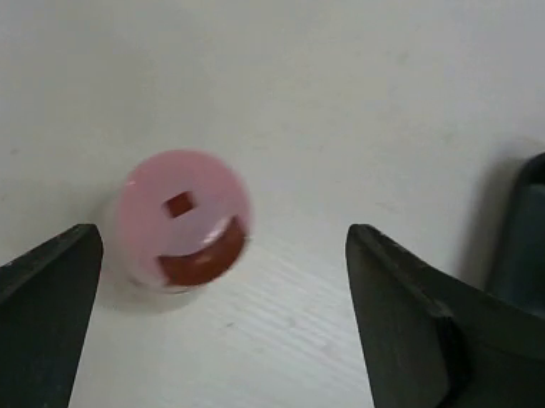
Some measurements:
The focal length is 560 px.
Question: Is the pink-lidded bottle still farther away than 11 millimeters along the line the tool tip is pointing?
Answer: Yes

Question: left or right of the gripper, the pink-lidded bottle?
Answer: left

